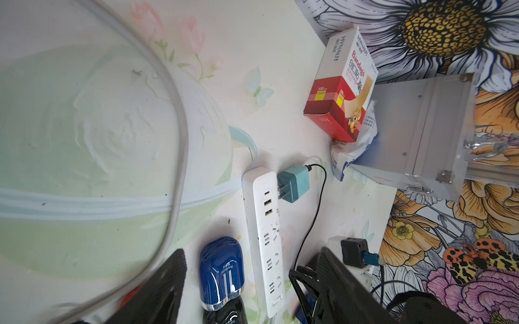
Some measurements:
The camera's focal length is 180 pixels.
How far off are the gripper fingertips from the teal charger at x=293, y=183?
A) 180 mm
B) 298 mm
A) 180 mm
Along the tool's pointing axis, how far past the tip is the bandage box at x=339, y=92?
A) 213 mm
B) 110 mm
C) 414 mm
A) 213 mm
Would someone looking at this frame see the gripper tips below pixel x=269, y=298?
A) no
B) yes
A) no
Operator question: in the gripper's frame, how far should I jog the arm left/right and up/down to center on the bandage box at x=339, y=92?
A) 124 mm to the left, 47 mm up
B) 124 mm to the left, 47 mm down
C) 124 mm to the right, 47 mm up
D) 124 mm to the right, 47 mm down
C) 124 mm to the right, 47 mm up
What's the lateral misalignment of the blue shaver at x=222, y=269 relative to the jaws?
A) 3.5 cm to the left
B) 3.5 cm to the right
A) 3.5 cm to the left
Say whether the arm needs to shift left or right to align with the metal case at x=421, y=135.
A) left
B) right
B) right
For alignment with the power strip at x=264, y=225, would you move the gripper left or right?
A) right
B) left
A) right
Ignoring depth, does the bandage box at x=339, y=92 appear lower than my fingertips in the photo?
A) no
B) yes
A) no
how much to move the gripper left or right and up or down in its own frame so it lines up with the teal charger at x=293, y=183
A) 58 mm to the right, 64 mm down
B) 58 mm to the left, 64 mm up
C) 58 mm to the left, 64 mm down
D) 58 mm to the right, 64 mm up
A) 58 mm to the right, 64 mm down
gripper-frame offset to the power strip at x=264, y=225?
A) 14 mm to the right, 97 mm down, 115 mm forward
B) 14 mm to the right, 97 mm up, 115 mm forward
A) 14 mm to the right, 97 mm down, 115 mm forward
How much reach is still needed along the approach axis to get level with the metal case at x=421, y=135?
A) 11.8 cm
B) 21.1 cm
B) 21.1 cm
